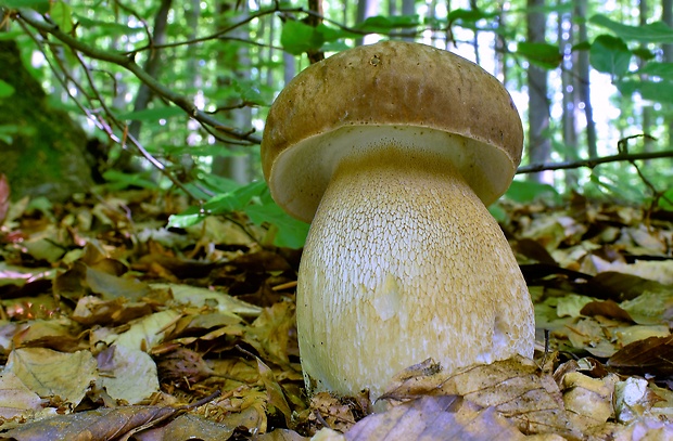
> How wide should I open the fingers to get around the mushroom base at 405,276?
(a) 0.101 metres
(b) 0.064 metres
(a)
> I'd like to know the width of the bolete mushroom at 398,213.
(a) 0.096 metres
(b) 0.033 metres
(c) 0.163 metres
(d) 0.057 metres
(a)
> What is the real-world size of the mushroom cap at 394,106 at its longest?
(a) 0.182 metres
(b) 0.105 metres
(b)
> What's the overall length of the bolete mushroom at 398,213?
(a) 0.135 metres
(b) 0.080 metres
(a)
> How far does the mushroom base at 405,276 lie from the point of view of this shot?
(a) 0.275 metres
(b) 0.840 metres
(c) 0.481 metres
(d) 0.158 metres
(a)
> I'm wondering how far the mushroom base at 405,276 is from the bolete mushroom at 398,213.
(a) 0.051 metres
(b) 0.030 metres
(b)
